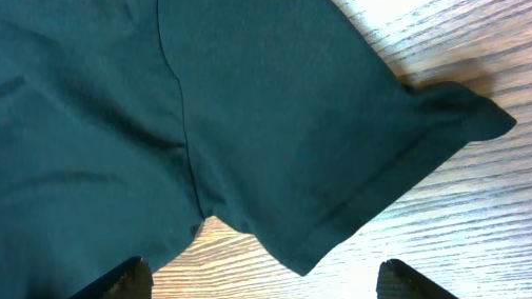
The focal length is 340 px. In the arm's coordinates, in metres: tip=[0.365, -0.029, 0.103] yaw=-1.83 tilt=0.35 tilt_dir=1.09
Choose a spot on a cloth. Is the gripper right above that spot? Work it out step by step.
Cloth: at (164, 95)
Where the gripper would land: (328, 152)
Gap right in the picture ≈ -0.103 m
Gap up in the picture ≈ 0.024 m
Picture right, in the arm's axes = (cos(yaw), sin(yaw)) = (cos(-1.83), sin(-1.83)) = (-0.256, -0.967)
Picture up, in the arm's axes = (-sin(yaw), cos(yaw)) = (0.967, -0.256)
Move = gap right × picture right + gap up × picture up = -0.103 × (-0.256, -0.967) + 0.024 × (0.967, -0.256) = (0.050, 0.093) m
Goal = tip + move = (0.365, -0.029) + (0.050, 0.093) = (0.415, 0.064) m
Distance to move = √(0.050² + 0.093²) = 0.106 m
Lined up (within 0.02 m)? 0.106 ≥ 0.02, so no
